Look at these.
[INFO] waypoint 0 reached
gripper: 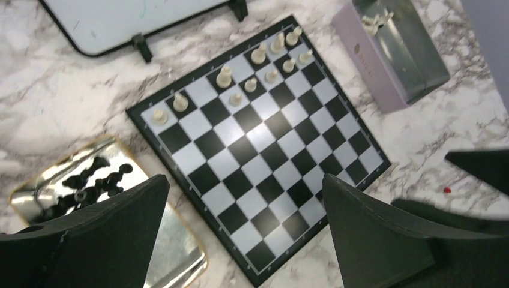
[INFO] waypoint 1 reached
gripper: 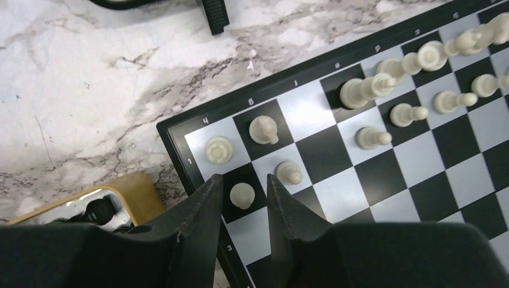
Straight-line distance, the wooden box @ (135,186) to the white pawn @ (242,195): 64mm.
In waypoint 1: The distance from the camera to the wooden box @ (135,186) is 152mm.
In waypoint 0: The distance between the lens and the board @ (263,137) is 363mm.
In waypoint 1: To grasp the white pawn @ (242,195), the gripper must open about 17mm.
